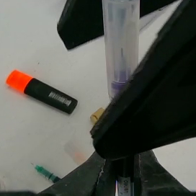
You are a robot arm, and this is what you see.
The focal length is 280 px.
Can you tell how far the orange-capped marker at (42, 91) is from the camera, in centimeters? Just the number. 40.0
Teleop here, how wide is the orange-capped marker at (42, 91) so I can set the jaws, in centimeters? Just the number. 2.5
